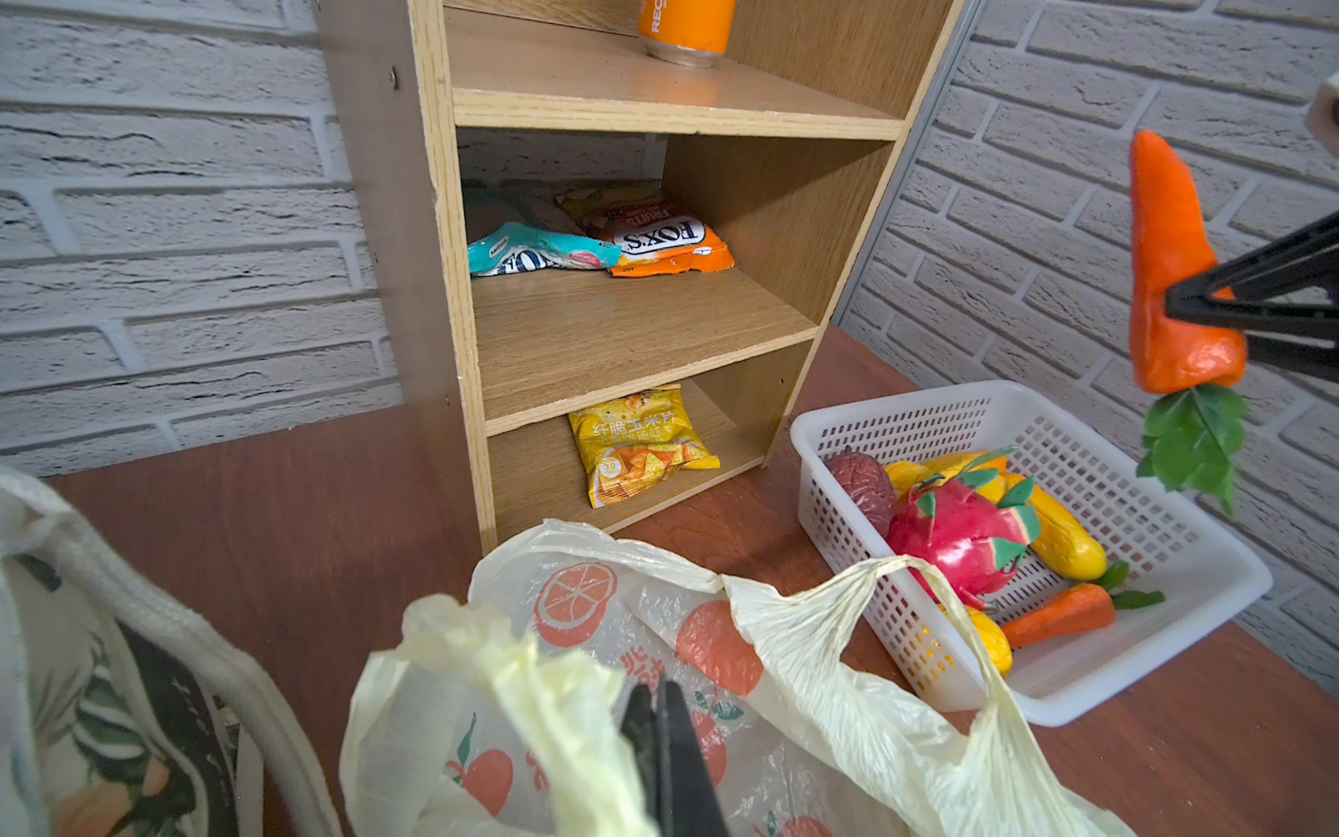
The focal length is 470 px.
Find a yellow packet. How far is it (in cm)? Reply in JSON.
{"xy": [639, 440], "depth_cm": 47.4}
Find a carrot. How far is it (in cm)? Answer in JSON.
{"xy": [1081, 608], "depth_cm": 42.1}
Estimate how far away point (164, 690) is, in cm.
16.7
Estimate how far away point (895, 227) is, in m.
0.757
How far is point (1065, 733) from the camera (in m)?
0.381
